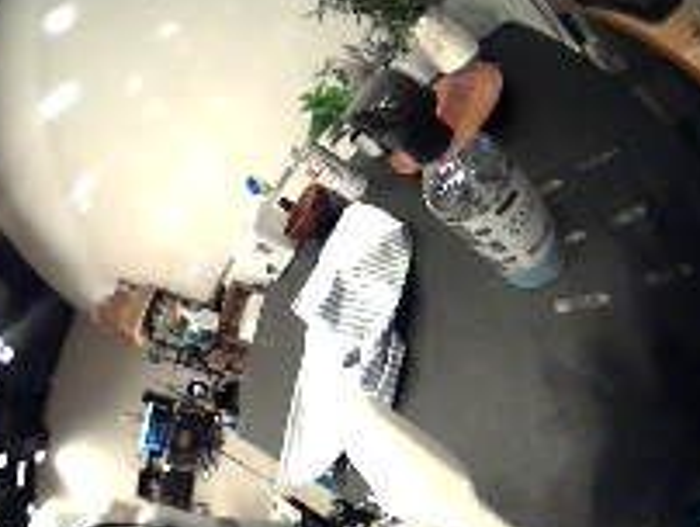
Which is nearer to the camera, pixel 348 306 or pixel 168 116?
pixel 348 306

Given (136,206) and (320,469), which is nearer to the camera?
(320,469)

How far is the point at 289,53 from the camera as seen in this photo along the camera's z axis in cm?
71.8

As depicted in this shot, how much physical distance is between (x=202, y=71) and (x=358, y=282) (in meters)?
0.987

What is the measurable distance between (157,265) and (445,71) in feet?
7.532

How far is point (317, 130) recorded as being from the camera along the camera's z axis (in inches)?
23.73

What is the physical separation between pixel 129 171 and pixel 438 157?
5.280 ft

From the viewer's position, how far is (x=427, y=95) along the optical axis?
4.63 inches

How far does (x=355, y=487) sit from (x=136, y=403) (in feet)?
20.465

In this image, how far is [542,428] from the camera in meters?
0.161

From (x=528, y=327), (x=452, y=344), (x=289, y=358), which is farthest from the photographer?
(x=289, y=358)

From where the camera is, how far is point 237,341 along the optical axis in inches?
59.41

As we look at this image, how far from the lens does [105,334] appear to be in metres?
4.227

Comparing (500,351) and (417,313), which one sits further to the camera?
(417,313)

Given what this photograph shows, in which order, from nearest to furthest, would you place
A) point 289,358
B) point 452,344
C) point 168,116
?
1. point 452,344
2. point 289,358
3. point 168,116

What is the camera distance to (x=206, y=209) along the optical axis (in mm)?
1326

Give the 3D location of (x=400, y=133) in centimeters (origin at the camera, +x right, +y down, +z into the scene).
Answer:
(2.8, -7.2, 13.7)

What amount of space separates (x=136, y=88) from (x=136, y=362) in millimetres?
5906

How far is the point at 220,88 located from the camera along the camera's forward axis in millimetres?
805

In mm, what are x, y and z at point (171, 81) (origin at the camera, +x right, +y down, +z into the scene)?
(-666, -721, 753)

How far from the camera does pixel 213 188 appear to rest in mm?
1208

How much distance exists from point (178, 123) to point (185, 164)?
227 millimetres

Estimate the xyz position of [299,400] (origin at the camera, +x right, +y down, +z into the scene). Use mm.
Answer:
(-95, 264, 460)
